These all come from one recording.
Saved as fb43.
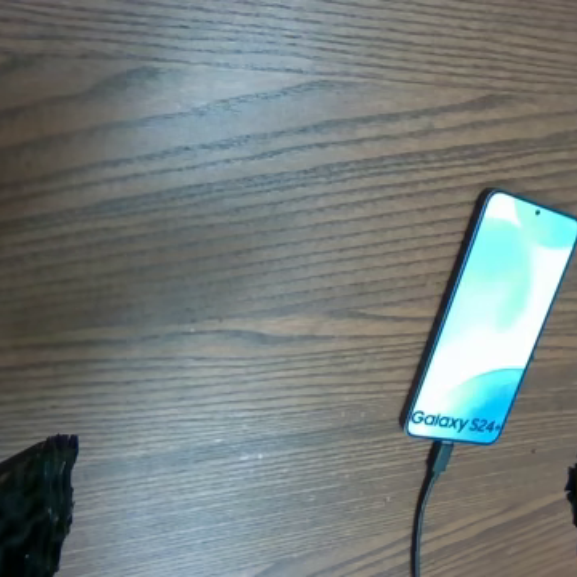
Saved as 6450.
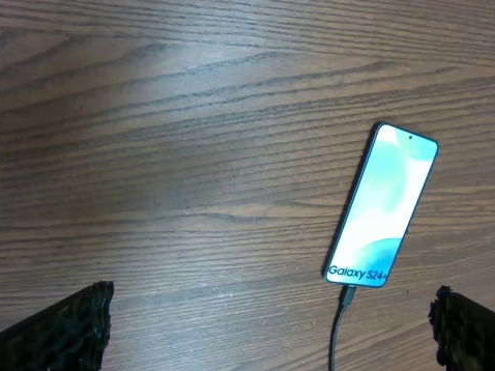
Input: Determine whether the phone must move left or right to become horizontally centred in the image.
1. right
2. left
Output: 2
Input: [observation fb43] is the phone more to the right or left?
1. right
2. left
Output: 1
